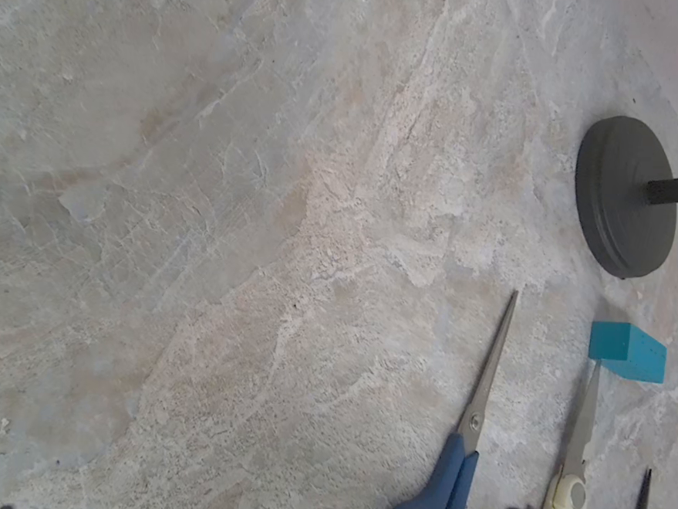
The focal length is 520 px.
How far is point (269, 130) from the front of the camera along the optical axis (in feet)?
0.776

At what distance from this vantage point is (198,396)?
21.0 cm

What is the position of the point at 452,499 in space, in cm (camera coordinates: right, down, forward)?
(5.6, 11.9, 28.7)

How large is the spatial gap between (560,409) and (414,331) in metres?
0.139

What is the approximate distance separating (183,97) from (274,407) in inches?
5.22

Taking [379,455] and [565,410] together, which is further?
[565,410]

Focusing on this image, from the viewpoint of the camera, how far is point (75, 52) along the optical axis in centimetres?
18.4

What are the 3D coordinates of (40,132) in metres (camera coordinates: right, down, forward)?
(-0.111, -0.042, 0.175)

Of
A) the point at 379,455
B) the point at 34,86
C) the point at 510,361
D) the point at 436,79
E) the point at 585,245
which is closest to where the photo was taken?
the point at 34,86

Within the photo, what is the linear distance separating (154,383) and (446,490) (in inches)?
6.55

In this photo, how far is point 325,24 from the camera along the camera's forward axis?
26.1 cm

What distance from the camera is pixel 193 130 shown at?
0.213 meters

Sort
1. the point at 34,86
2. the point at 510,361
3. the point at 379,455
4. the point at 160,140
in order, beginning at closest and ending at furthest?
the point at 34,86
the point at 160,140
the point at 379,455
the point at 510,361

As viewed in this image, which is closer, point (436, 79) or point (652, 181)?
point (436, 79)

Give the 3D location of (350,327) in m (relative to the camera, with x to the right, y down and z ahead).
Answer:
(0.003, 0.034, 0.260)

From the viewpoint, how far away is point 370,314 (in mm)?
269

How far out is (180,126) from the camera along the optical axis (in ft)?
0.688

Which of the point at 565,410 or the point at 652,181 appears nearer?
the point at 565,410

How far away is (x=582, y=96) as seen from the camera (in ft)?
1.331

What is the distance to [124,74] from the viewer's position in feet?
0.642

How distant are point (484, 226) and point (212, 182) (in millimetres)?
179

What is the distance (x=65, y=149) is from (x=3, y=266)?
4.6cm

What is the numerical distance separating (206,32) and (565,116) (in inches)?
10.79
